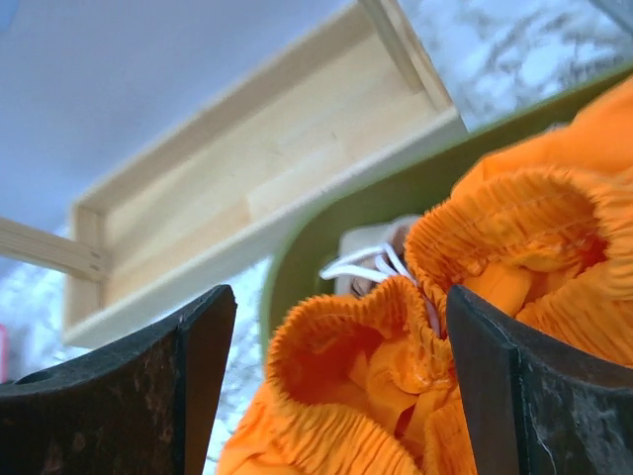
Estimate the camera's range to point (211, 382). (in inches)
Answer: Approx. 5.0 in.
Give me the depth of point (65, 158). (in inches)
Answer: Approx. 27.3 in.
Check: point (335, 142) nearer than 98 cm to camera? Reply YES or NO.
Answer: YES.
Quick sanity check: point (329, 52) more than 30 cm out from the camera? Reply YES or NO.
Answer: YES.
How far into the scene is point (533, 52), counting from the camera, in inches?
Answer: Approx. 16.5 in.
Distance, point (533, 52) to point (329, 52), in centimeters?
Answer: Approx. 25.2 cm.
